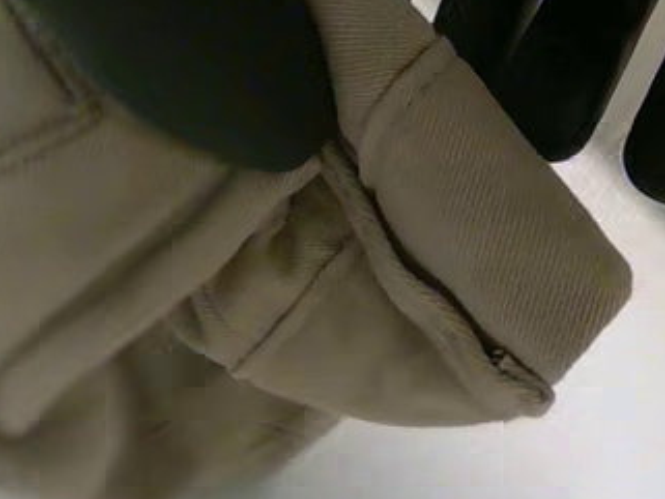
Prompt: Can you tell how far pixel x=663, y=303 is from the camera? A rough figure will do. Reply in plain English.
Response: The depth is 55cm.

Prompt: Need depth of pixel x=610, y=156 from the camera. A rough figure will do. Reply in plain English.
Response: Approximately 72cm.

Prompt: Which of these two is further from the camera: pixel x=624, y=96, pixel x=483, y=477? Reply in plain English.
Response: Looks like pixel x=624, y=96.

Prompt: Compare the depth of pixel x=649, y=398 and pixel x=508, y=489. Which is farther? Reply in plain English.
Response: Pixel x=649, y=398, I'd say.

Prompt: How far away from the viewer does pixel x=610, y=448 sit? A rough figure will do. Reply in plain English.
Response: Roughly 39cm from the viewpoint.

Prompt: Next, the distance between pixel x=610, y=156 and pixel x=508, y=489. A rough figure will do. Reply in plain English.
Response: Roughly 46cm.

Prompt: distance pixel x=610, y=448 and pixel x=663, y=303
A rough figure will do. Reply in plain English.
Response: ~20cm

